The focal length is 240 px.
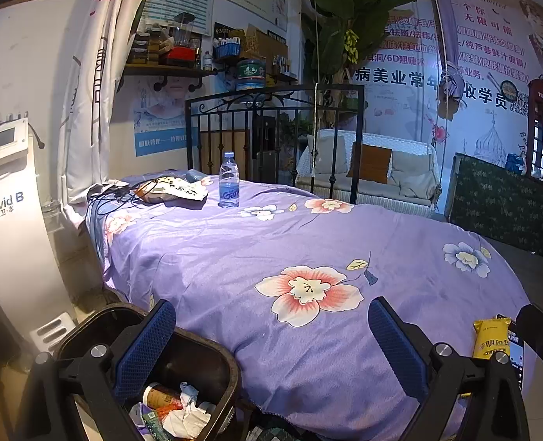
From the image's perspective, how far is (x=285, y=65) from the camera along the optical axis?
2315mm

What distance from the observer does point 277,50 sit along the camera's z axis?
2172mm

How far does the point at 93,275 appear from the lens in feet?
3.962

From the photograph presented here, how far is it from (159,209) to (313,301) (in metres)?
0.597

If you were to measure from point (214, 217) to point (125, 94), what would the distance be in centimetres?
119.5

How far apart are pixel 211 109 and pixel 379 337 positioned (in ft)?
5.454

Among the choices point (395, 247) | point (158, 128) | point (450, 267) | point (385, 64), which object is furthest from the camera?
point (385, 64)

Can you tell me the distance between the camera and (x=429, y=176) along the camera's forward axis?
1473mm

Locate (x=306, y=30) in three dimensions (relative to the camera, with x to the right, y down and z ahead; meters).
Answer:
(0.418, -2.315, 2.210)

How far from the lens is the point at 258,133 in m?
1.808

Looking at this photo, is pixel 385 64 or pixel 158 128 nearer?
pixel 158 128

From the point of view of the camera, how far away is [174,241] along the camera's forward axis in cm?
50.6

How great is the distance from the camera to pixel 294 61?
2.403 m

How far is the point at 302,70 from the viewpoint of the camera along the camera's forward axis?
95.59 inches

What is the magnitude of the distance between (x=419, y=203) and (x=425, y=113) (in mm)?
1457

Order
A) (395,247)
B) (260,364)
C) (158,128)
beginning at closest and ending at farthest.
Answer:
(260,364)
(395,247)
(158,128)

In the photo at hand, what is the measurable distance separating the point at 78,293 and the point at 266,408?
5.043ft

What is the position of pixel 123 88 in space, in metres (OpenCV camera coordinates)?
(-0.925, -0.848, 1.132)

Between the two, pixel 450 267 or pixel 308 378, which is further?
pixel 450 267

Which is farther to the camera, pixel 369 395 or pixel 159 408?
pixel 159 408

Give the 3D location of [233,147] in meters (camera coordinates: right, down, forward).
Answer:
(-0.240, -0.463, 1.472)

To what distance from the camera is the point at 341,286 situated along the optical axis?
36.8cm

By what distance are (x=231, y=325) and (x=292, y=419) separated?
157 mm
